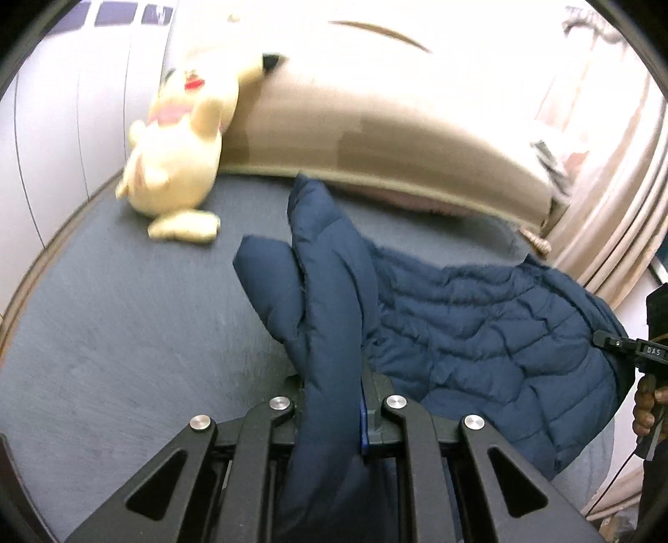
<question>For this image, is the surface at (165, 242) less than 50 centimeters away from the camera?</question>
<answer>Yes</answer>
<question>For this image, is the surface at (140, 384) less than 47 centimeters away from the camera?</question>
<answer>Yes</answer>
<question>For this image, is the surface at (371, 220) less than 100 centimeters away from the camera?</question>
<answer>Yes</answer>
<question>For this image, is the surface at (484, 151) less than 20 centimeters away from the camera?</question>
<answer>No</answer>
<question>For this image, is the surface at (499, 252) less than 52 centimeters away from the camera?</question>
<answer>No</answer>
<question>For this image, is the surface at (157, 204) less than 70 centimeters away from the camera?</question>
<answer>Yes</answer>
